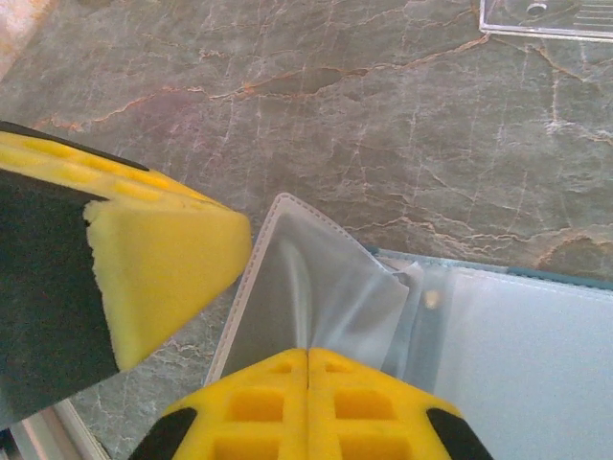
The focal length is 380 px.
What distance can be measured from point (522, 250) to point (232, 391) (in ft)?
0.337

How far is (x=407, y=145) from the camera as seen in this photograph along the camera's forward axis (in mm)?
155

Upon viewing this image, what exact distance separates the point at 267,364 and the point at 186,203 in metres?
0.040

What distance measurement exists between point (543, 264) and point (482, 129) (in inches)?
2.19

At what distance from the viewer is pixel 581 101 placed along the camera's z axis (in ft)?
0.431

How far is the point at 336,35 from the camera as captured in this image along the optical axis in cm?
19.5

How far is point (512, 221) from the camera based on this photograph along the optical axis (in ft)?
0.417

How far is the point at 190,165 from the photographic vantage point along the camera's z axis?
0.683 feet

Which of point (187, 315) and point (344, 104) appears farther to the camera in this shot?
point (344, 104)

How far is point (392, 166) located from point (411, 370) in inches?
3.11

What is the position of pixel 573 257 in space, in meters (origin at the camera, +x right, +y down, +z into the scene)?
(0.082, 0.010, 0.116)

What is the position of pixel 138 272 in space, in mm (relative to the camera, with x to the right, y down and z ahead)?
(-33, 9, 71)

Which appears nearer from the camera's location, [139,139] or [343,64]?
[343,64]

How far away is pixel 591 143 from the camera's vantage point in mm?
125

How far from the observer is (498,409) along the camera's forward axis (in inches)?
4.09

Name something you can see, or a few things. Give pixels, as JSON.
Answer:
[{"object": "clear pocket leaf", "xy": [321, 292]}]

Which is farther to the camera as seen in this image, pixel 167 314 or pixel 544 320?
pixel 544 320

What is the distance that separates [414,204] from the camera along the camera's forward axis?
0.145 m
